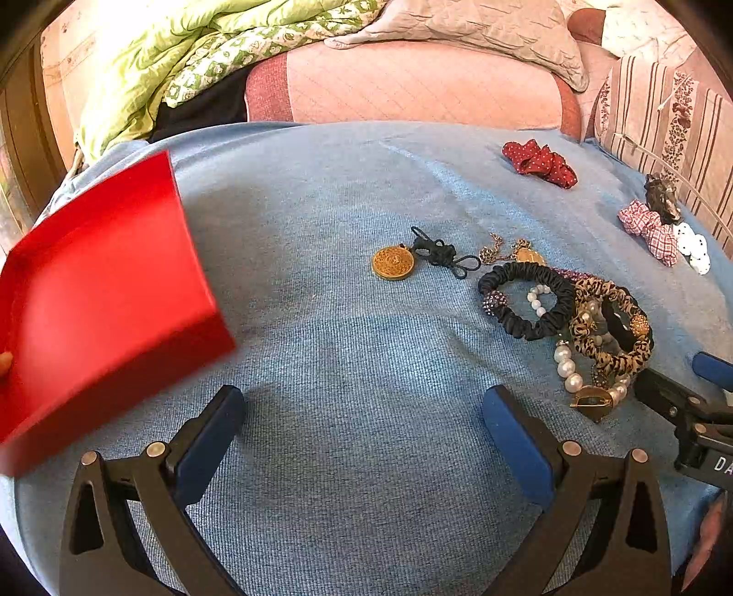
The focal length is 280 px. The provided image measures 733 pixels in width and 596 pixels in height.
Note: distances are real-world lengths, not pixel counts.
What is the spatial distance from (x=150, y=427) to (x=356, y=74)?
23.29 inches

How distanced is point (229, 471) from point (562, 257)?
0.239 m

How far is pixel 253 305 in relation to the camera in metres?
0.147

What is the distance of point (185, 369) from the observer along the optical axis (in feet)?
0.366

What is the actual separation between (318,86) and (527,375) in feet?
1.852

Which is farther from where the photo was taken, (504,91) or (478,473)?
(504,91)

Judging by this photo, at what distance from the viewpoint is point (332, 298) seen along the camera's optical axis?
0.148m

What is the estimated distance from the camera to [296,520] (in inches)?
3.01

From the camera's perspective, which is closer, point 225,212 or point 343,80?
point 225,212

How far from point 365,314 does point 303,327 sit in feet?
0.102

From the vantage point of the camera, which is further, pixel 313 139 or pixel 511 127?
pixel 511 127

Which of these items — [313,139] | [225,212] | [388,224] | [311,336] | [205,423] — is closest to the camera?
[205,423]

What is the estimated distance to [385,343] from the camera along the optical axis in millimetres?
128

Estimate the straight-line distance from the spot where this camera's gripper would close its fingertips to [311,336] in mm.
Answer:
33

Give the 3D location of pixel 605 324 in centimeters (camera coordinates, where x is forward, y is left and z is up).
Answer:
(12.7, -14.9, -1.1)

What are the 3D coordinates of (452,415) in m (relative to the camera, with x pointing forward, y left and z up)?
(0.102, -0.035, -0.043)

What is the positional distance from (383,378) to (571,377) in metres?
0.091

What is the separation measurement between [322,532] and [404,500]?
0.102ft

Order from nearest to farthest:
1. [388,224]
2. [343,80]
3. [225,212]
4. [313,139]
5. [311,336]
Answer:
[311,336] < [388,224] < [225,212] < [313,139] < [343,80]

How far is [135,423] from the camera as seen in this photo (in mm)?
95

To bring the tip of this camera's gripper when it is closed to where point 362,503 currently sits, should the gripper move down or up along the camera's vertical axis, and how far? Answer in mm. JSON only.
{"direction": "down", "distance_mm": 34}

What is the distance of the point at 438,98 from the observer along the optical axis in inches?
17.16

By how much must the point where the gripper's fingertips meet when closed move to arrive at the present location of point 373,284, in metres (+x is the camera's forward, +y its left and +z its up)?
(0.024, -0.005, 0.047)

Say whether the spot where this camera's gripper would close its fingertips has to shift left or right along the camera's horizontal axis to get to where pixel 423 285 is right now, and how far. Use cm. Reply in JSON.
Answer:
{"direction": "right", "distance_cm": 3.3}

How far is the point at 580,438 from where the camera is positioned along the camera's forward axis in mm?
82

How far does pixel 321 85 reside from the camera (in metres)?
0.411

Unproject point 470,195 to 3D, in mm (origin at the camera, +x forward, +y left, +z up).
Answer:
(226, -95, 100)
